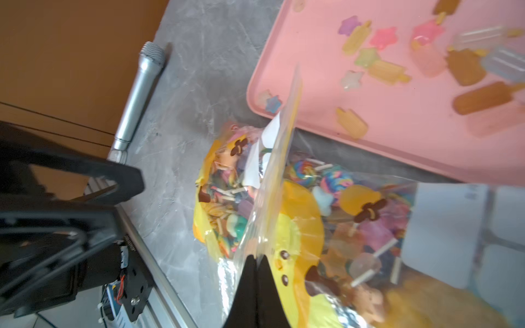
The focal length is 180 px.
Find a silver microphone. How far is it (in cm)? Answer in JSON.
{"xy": [152, 57], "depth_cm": 38.6}
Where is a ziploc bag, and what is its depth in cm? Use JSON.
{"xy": [387, 251], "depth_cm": 12.3}
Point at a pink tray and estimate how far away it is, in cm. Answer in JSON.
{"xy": [418, 132], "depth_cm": 15.3}
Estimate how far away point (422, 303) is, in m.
0.11
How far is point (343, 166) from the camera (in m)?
0.18
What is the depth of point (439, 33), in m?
0.16
